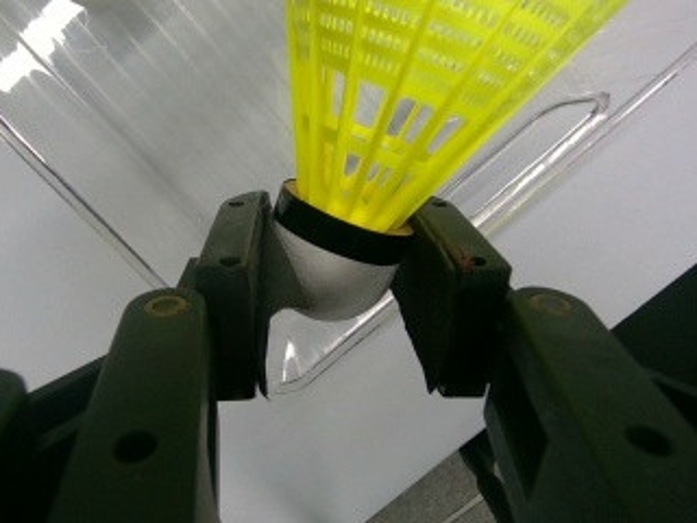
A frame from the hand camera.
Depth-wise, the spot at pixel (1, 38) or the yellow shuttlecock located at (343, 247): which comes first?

yellow shuttlecock located at (343, 247)

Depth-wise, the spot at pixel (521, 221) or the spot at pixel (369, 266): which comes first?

spot at pixel (369, 266)

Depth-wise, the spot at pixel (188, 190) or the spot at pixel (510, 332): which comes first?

spot at pixel (510, 332)

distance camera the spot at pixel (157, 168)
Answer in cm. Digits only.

17.6

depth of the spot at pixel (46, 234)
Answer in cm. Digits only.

17.5

